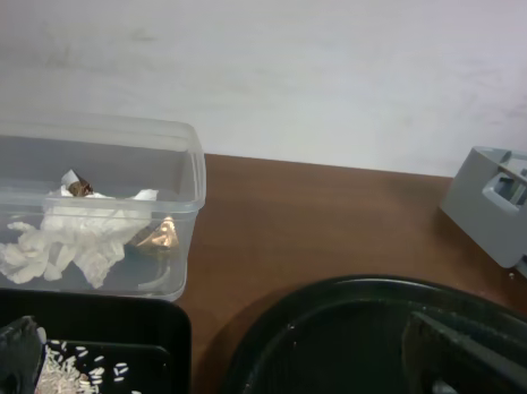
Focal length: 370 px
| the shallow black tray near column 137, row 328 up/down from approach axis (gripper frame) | 13.4 centimeters down |
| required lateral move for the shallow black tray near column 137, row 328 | left |
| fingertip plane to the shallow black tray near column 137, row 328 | 13.7 centimeters |
